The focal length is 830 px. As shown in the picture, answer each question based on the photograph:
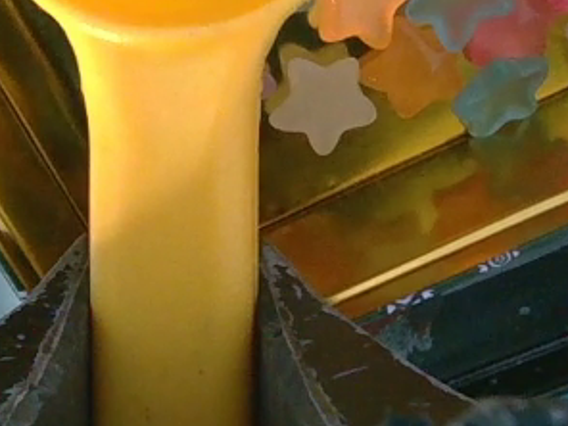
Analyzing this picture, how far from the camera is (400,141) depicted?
181mm

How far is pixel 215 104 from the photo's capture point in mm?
104

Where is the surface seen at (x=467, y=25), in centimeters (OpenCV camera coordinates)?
(3.6, -3.8, 17.0)

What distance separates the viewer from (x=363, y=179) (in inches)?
7.23

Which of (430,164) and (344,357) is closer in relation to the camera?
(344,357)

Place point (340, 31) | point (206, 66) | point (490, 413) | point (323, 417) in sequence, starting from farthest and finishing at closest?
1. point (340, 31)
2. point (206, 66)
3. point (323, 417)
4. point (490, 413)

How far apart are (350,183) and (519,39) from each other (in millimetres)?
45

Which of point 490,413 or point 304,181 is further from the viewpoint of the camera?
point 304,181

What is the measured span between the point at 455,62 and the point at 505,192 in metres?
0.029

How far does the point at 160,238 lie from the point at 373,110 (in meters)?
0.084

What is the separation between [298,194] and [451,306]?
4.2cm

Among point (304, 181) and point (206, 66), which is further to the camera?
point (304, 181)

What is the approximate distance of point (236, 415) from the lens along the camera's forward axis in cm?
11.1

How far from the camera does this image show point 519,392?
0.160 meters

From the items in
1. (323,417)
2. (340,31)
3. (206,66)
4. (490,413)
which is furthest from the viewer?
(340,31)

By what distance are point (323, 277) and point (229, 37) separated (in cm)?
7.6

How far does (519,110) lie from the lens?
17.9 centimetres

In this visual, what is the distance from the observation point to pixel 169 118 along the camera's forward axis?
4.07 inches

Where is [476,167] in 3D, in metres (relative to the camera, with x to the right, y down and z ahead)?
(0.039, -0.010, 0.175)

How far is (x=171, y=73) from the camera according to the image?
10.3 cm

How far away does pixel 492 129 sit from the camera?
0.181 metres

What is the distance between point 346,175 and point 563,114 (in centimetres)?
4.6

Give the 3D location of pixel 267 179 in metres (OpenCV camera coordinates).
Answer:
(-0.004, -0.007, 0.181)
